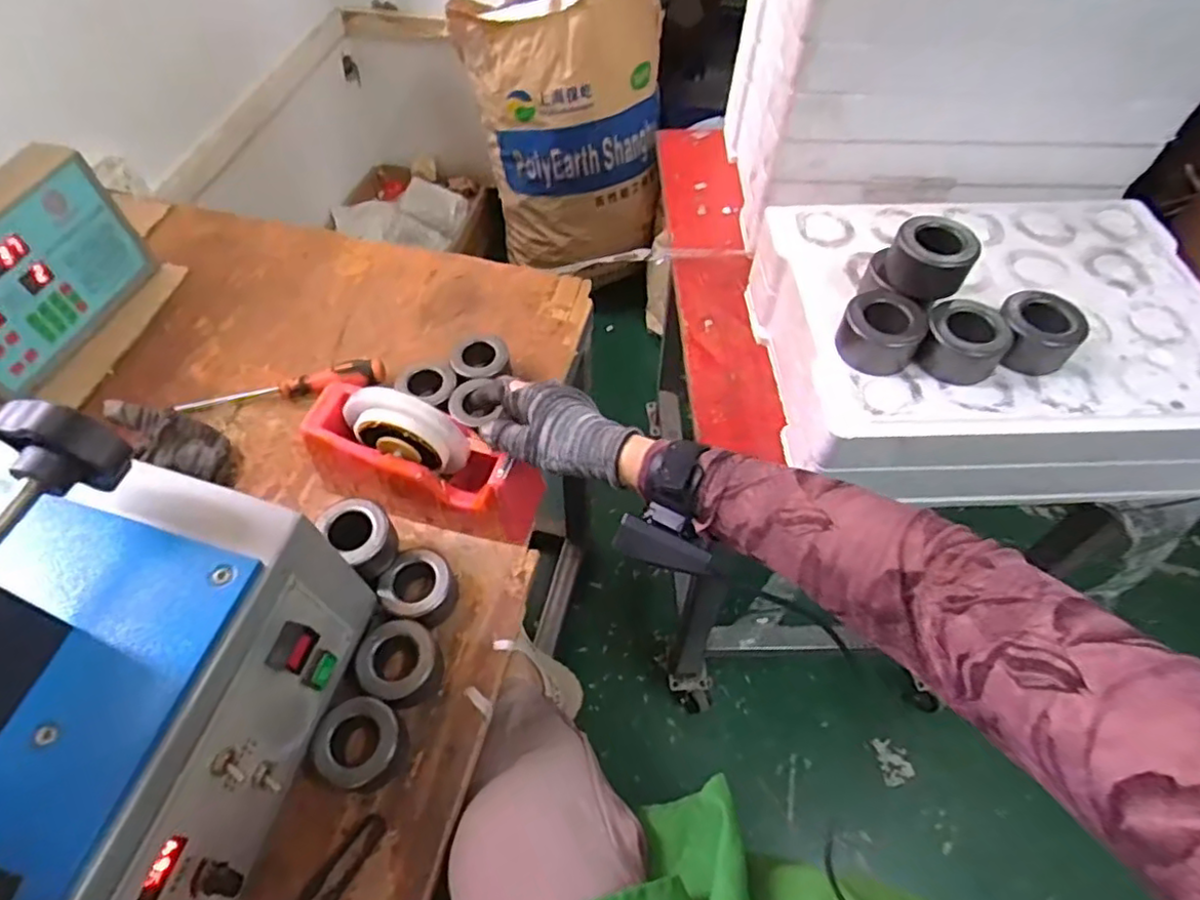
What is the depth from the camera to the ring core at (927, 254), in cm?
52.6
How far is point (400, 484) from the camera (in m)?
0.553
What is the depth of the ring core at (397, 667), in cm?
52.6
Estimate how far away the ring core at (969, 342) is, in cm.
52.4
